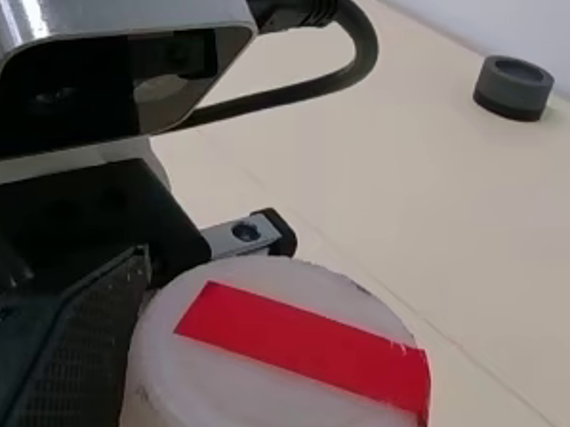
From the viewpoint of this photo, the white cap near (x=277, y=424) is 10 cm away.
From the viewpoint of this photo, the spot at (x=246, y=29) is 12 cm away.
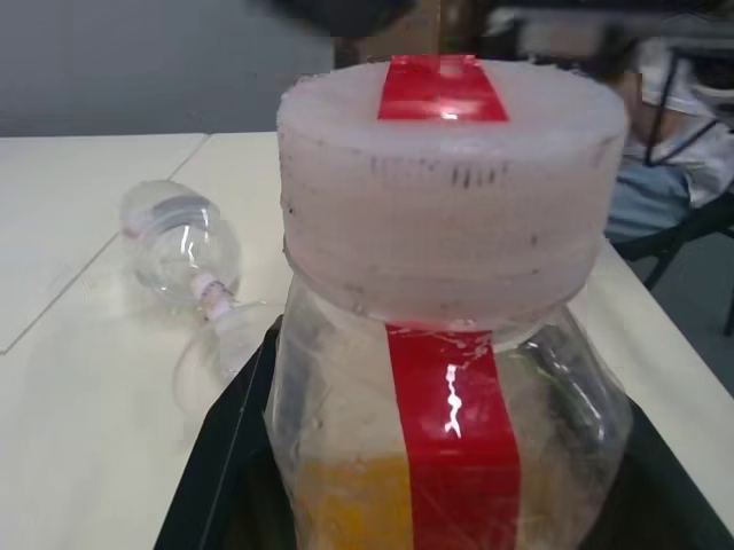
From the viewpoint of this photo, the spot at (x=140, y=399) is 24 cm away.
From the viewpoint of this photo, the spot at (x=650, y=345) is 27 cm away.
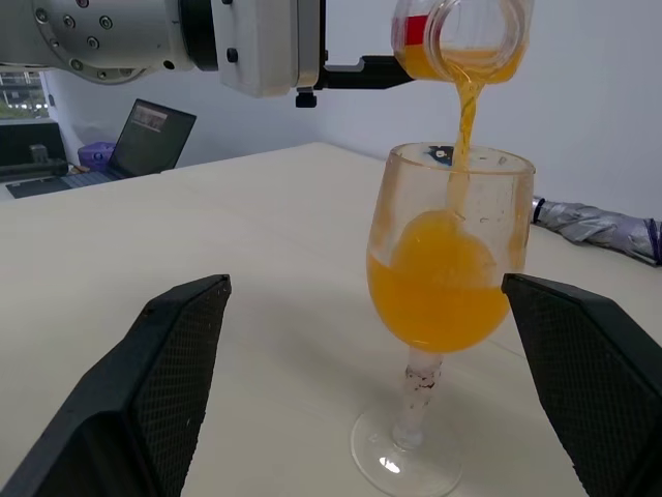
From the viewpoint of this photo, the translucent orange-yellow drink near (x=441, y=294) is 16 cm away.
From the viewpoint of this photo, the spot at (x=132, y=328) is 7 cm away.
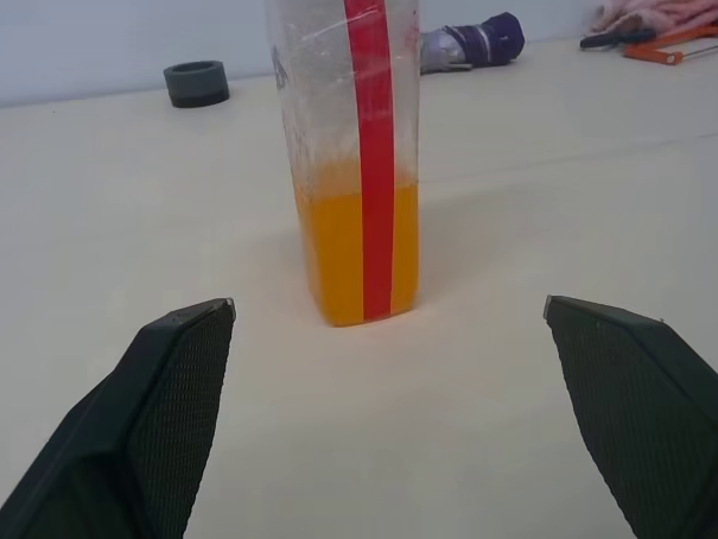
From the viewpoint of this photo, the spot at (x=344, y=265) is 19 cm away.
From the viewpoint of this photo, the bottle near (x=350, y=152) is 17 cm away.
